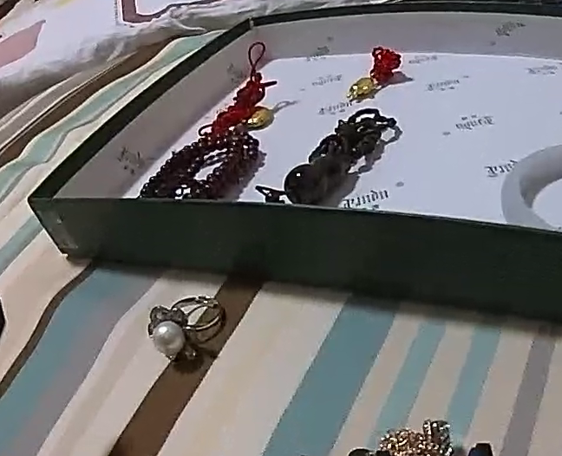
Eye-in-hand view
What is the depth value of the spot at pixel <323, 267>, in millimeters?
170mm
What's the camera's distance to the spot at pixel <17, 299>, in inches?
9.5in
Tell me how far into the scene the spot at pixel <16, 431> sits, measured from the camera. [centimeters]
17.4cm
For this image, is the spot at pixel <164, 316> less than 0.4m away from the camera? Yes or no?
Yes
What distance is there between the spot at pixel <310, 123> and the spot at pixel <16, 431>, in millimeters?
199mm
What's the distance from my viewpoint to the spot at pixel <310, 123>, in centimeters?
27.7cm
